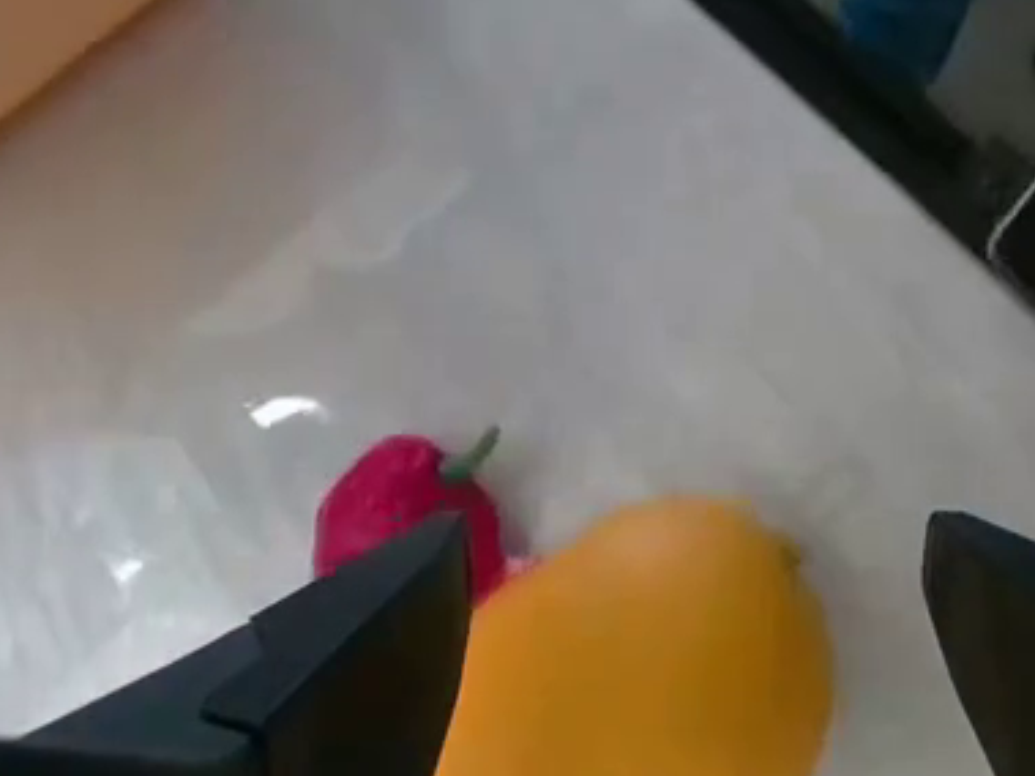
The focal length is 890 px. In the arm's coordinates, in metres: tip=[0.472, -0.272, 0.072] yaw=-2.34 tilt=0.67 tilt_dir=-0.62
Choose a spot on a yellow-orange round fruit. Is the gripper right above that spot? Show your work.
Yellow-orange round fruit: at (621, 703)
Going straight down, the gripper lands at: (714, 588)
Gap right in the picture ~ -0.013 m
Gap up in the picture ~ -0.017 m
Picture right, in the arm's axes = (cos(yaw), sin(yaw)) = (cos(-2.34), sin(-2.34)) = (-0.696, -0.718)
Picture up, in the arm's axes = (-sin(yaw), cos(yaw)) = (0.718, -0.696)
Move = gap right * picture right + gap up * picture up = -0.013 * (-0.696, -0.718) + (-0.017) * (0.718, -0.696) = (-0.003, 0.021) m
Target = tip + move = (0.472, -0.272) + (-0.003, 0.021) = (0.469, -0.251) m
Length of the move = sqrt((-0.003)**2 + 0.021**2) = 0.021 m
Lined up (within 0.02 m)? 0.021 >= 0.02, so no
